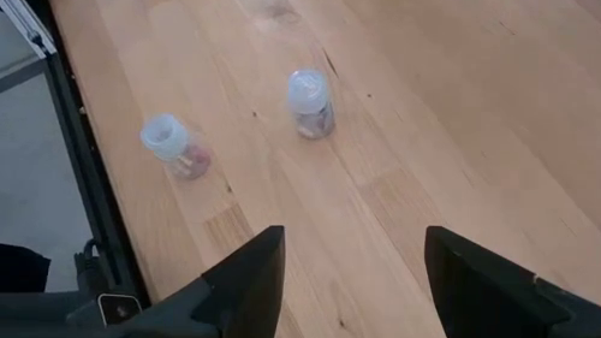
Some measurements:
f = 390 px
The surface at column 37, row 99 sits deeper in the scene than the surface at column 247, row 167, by 0.072 m.
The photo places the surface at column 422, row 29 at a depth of 0.375 m.
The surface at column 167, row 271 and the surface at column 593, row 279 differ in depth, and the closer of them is the surface at column 593, row 279.
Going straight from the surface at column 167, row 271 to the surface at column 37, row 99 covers 0.245 m.
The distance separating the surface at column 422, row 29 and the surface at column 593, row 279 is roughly 0.260 m.
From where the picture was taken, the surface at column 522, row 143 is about 0.316 m away.
